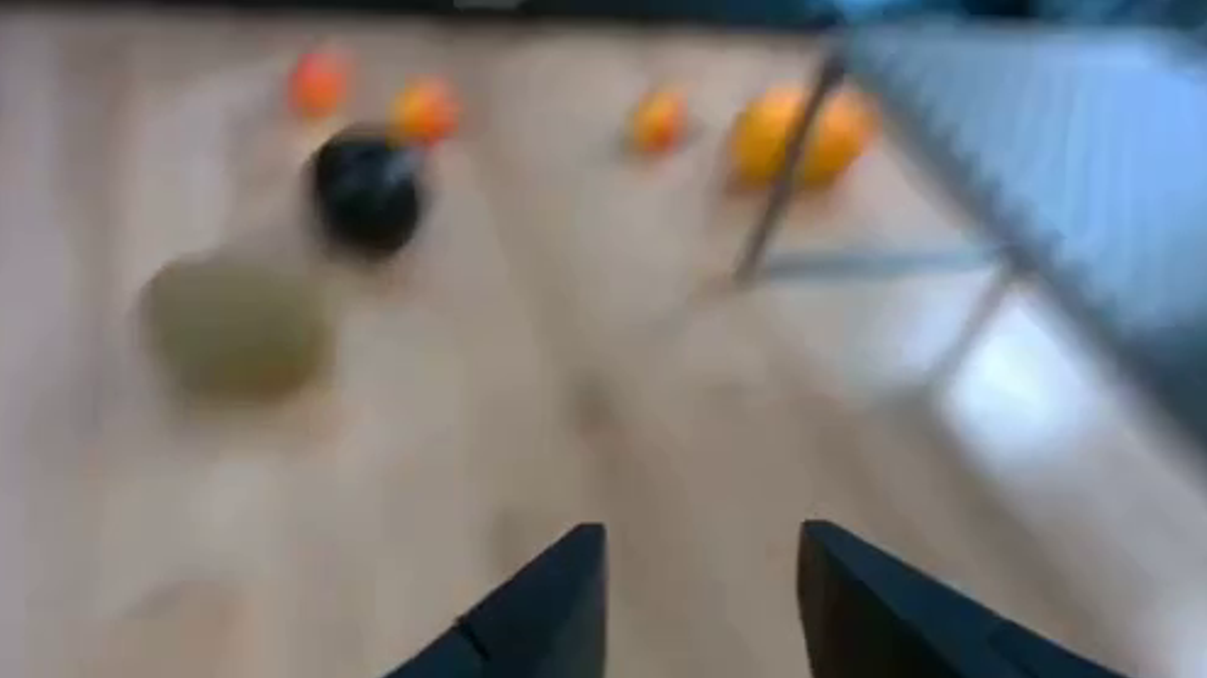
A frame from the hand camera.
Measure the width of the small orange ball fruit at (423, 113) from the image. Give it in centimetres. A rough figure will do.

4 cm

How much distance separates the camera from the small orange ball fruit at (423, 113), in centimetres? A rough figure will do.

45 cm.

